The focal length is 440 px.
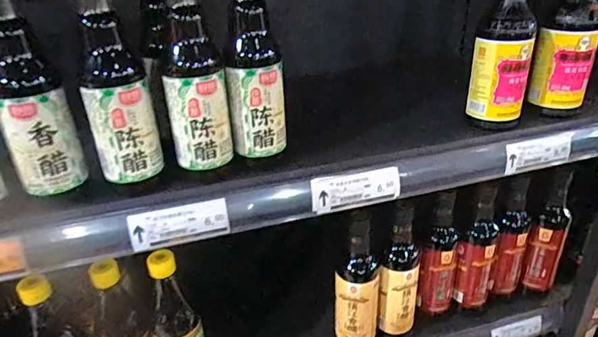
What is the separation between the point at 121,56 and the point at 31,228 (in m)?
0.19

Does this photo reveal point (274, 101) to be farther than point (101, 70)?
Yes

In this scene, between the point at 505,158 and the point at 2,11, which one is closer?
the point at 2,11

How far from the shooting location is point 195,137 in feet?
1.47

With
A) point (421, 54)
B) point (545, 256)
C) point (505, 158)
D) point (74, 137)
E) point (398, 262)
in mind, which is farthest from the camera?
point (421, 54)

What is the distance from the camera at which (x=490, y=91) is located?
549 mm

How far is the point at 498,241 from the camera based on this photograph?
0.70 metres

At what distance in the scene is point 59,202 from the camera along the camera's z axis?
0.45 meters

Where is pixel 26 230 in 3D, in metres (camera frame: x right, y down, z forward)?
(-0.265, 0.060, 0.424)

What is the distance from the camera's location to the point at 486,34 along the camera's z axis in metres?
0.54

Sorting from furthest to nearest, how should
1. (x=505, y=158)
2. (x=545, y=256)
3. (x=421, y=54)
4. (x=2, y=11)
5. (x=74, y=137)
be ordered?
(x=421, y=54) > (x=545, y=256) > (x=505, y=158) > (x=74, y=137) > (x=2, y=11)

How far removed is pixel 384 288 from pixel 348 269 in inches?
3.04

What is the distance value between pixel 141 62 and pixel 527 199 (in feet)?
1.97

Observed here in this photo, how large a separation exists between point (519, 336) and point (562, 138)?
1.227 feet

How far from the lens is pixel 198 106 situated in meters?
0.43

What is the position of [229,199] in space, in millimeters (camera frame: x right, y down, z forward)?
(-75, 34, 471)

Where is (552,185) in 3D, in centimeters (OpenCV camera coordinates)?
(40.1, 2.6, 69.0)

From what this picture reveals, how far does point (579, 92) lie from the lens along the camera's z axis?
1.922 ft

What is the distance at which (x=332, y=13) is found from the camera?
83.1 cm

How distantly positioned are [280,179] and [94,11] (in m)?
0.24

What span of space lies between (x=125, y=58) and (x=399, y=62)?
636 millimetres

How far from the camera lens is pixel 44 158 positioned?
41.8cm

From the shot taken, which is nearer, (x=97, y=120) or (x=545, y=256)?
(x=97, y=120)
